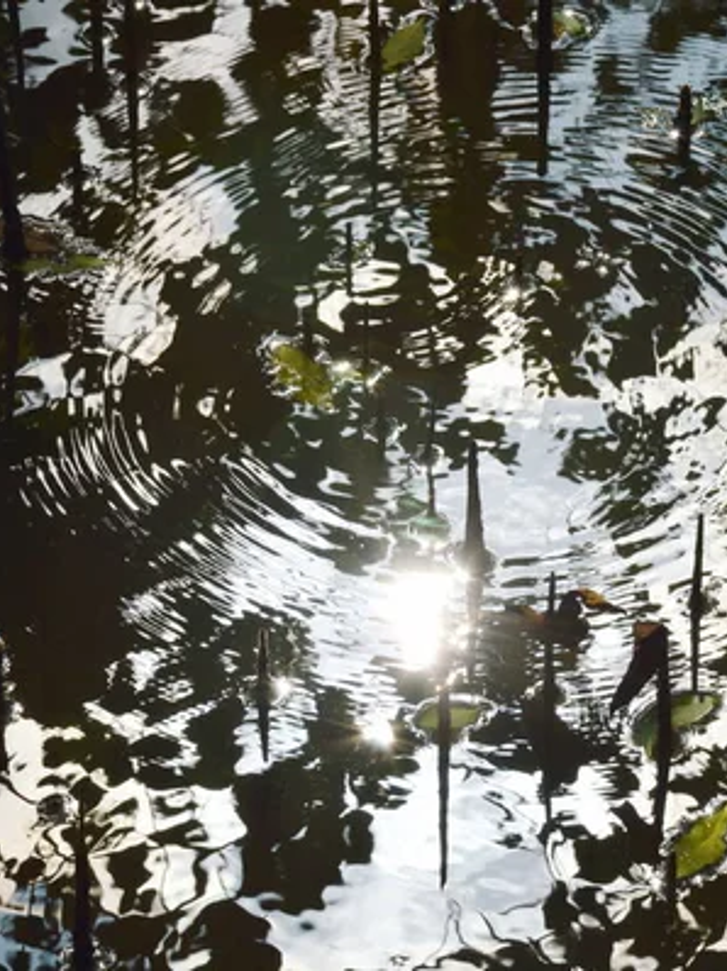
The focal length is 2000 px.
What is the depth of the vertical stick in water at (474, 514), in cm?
361.6
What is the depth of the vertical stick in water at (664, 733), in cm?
317.4
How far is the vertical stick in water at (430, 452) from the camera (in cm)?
394.9
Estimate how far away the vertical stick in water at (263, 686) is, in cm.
336.3
